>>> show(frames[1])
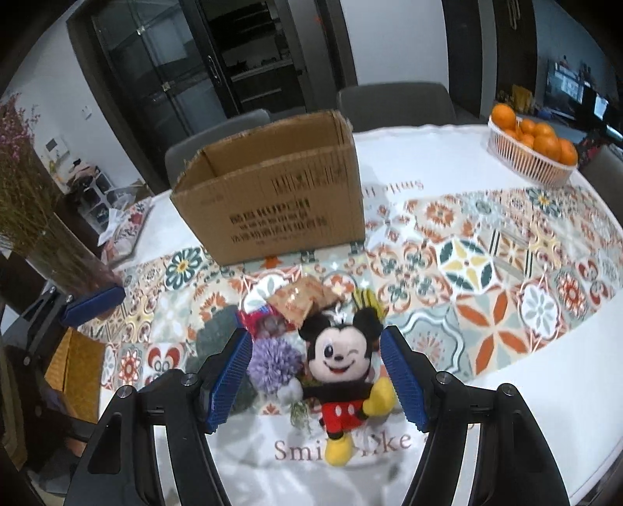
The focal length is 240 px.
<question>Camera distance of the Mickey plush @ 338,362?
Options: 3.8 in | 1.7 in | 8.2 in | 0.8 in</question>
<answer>8.2 in</answer>
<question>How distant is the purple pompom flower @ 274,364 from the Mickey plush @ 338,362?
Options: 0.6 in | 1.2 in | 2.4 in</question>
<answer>2.4 in</answer>
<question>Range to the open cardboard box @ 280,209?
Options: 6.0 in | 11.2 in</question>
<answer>11.2 in</answer>
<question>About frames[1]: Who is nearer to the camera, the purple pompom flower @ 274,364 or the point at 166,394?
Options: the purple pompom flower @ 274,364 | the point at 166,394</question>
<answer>the point at 166,394</answer>
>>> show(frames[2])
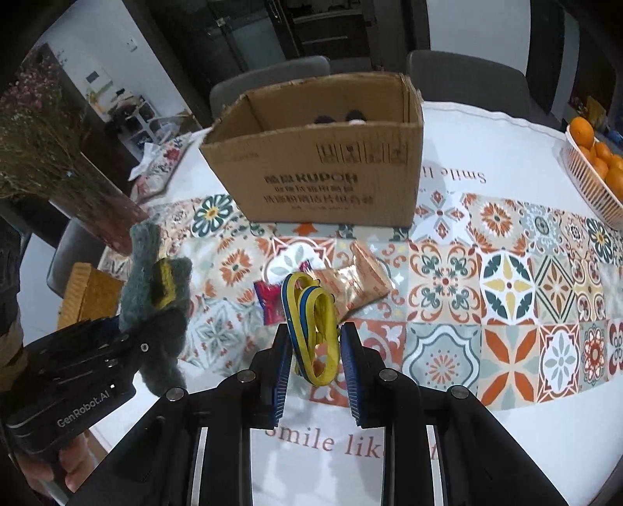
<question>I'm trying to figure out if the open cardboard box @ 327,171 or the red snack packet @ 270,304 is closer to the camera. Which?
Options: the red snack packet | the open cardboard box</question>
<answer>the open cardboard box</answer>
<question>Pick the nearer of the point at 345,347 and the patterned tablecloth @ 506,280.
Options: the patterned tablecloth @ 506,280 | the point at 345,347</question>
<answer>the point at 345,347</answer>
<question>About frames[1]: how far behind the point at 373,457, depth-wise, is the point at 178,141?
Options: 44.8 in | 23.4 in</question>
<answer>44.8 in</answer>
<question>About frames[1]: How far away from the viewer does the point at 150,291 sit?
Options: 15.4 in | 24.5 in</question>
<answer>15.4 in</answer>
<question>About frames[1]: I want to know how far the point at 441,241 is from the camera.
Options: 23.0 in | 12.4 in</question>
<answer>12.4 in</answer>
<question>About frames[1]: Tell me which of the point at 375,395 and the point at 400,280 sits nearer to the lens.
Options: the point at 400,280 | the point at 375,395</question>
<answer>the point at 375,395</answer>
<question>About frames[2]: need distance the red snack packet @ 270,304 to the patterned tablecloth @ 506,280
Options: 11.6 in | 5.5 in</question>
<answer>11.6 in</answer>
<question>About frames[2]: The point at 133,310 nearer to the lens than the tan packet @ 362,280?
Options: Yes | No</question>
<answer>Yes</answer>
